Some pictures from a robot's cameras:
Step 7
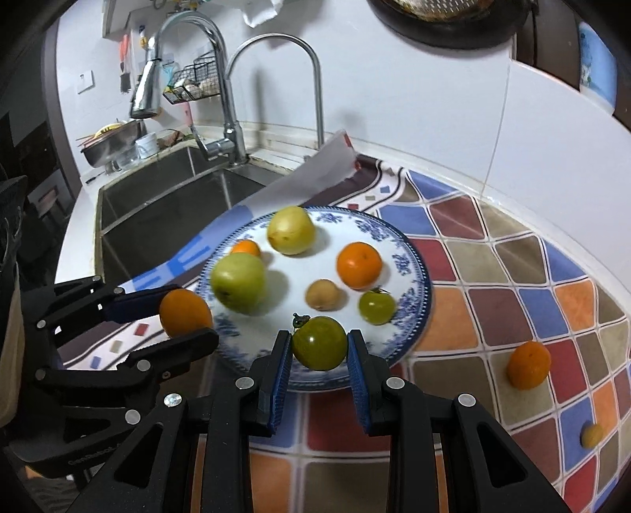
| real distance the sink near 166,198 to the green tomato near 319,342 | 19.8 in |
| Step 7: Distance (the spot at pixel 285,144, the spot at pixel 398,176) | 11.1 in |
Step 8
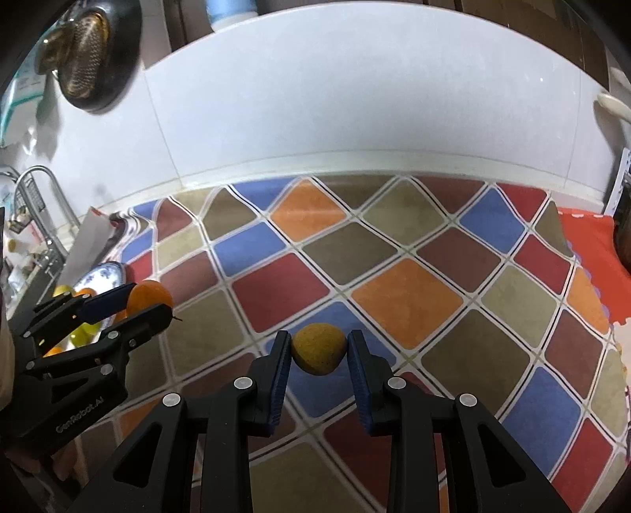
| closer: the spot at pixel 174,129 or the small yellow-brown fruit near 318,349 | the small yellow-brown fruit near 318,349 |
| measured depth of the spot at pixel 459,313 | 6.3 in |
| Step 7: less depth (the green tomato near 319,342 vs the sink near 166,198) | the green tomato |
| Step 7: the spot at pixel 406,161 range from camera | 12.9 in |
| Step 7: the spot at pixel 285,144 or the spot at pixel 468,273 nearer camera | the spot at pixel 468,273 |
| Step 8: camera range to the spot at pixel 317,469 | 4.1 in |
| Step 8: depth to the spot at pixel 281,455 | 4.4 in |
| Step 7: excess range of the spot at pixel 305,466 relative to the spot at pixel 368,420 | 2.1 in |
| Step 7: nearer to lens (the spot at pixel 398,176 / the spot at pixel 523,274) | the spot at pixel 523,274 |
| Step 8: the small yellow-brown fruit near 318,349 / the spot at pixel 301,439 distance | 2.6 in |
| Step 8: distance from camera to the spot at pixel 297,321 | 7.1 in |
